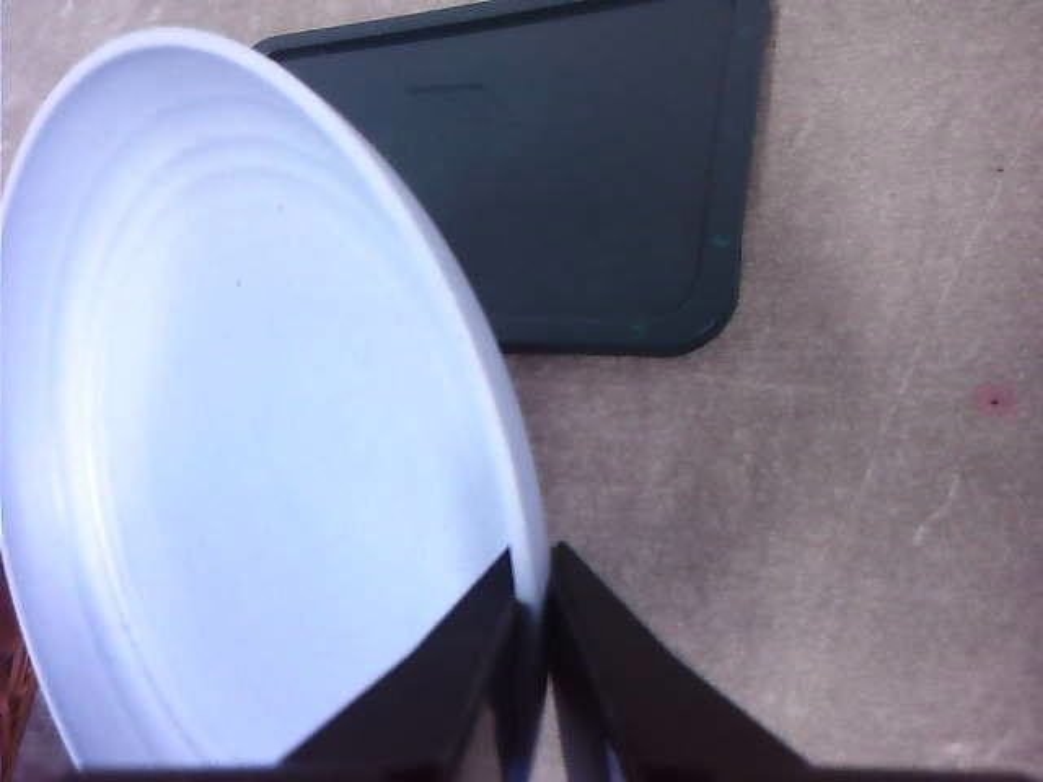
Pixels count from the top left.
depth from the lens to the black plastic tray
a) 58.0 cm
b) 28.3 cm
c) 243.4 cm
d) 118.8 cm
b

